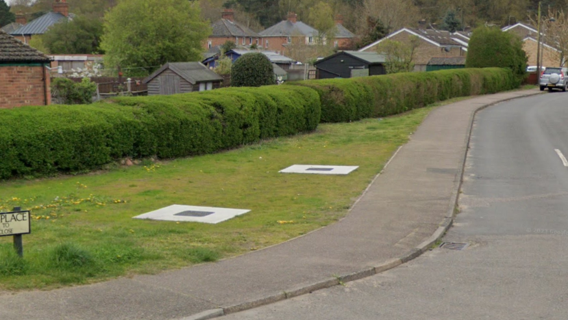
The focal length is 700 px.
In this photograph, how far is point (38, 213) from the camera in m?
12.3

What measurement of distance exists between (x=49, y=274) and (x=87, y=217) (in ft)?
12.7

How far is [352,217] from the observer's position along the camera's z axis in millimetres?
12502

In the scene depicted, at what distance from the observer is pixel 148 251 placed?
957cm

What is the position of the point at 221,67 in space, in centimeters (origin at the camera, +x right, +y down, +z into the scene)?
(-511, -754, 5746)

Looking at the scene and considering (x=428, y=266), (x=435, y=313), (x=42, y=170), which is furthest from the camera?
(x=42, y=170)

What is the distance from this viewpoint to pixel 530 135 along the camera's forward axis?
27735mm

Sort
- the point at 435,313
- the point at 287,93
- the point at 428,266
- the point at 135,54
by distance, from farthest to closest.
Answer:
the point at 135,54 → the point at 287,93 → the point at 428,266 → the point at 435,313

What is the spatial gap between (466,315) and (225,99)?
49.3ft

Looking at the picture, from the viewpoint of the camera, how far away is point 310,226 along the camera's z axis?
11.8 m

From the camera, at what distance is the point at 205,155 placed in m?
20.7

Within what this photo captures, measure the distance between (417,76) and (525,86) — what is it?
25781 millimetres

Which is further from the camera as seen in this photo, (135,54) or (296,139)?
(135,54)

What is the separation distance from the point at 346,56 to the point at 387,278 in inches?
2047

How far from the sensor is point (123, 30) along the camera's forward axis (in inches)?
2298

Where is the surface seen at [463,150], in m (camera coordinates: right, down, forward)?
(5.67, -0.30, 22.45)

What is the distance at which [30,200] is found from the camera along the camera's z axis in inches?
528

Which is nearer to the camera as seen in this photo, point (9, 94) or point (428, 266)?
point (428, 266)

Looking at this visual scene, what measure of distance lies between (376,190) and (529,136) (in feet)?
46.4

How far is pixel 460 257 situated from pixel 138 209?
601 centimetres

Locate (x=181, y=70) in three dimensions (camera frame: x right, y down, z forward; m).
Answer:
(-6.02, -5.24, 41.04)

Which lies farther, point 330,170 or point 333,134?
point 333,134

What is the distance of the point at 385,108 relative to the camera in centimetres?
3572
